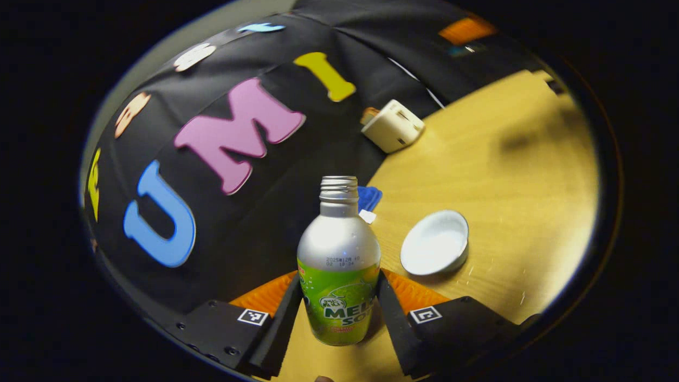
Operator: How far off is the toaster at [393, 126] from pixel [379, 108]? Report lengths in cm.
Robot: Around 14.6 centimetres.
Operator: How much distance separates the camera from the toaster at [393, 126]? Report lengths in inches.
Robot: Around 20.1 inches.
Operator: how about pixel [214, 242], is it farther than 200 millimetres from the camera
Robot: Yes.
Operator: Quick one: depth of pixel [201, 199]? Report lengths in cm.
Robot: Around 38.5 centimetres.
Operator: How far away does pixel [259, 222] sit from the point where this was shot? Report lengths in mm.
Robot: Around 459 millimetres.
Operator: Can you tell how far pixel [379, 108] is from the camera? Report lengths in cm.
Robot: Around 58.6 centimetres.
